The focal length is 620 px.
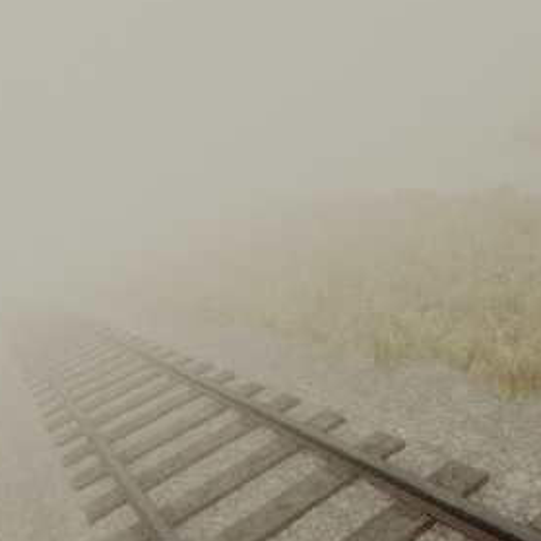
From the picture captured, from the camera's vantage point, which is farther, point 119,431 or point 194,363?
point 194,363

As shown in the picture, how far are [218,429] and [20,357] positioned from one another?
1242 centimetres

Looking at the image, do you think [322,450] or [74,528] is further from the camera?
[74,528]

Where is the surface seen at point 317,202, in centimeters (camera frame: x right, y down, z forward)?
(246, -332, 3164)

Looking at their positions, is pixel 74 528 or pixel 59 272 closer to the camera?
pixel 74 528

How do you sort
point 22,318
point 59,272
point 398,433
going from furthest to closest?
point 59,272, point 22,318, point 398,433

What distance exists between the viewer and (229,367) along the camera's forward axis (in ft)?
30.8

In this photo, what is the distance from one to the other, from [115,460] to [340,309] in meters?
5.94

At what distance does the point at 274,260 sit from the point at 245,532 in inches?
621

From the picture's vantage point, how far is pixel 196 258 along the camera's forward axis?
88.4 ft

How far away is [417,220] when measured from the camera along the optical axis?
1722 centimetres

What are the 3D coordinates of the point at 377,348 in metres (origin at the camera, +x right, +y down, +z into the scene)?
(1.35, 0.99, 7.64)

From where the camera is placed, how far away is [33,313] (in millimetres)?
29188

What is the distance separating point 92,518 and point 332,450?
8.32ft

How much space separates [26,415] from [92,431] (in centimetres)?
384

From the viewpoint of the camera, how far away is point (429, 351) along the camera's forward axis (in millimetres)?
8383

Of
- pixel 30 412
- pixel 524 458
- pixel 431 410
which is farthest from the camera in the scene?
pixel 30 412

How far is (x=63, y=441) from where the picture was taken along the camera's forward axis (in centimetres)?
877

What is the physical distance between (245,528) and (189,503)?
0.94m

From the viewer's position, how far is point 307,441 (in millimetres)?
5767
